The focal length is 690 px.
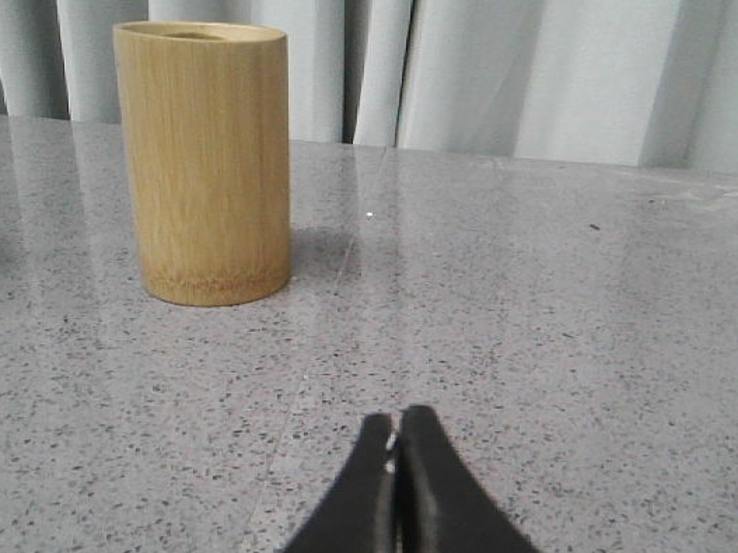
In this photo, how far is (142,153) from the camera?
321 millimetres

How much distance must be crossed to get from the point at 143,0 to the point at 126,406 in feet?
1.715

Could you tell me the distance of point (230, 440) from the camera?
10.05 inches

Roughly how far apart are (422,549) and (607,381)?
248 millimetres

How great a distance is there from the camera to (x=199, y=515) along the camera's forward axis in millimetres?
221

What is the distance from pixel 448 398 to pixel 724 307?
0.193 meters

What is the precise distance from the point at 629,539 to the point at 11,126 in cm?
63.1

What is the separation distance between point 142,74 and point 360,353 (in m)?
0.155

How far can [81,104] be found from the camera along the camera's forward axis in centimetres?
69.8

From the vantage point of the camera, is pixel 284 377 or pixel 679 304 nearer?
pixel 284 377

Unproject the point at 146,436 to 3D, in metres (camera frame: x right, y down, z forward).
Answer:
(-0.081, 0.058, 0.255)

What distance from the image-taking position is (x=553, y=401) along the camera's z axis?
287 millimetres

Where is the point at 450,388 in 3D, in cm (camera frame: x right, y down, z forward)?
(3.5, 4.8, 29.2)

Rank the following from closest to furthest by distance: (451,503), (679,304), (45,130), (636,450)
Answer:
(451,503), (636,450), (679,304), (45,130)

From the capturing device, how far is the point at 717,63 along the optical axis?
0.645m

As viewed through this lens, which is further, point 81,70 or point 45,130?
point 81,70

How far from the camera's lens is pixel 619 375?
308 mm

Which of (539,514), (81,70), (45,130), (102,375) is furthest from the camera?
(81,70)

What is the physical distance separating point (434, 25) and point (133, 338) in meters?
0.435

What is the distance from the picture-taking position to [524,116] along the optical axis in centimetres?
69.1

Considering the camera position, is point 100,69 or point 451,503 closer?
point 451,503

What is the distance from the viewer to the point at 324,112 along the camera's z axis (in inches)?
26.56

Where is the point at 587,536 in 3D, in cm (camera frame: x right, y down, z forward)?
(7.0, 8.3, 21.9)
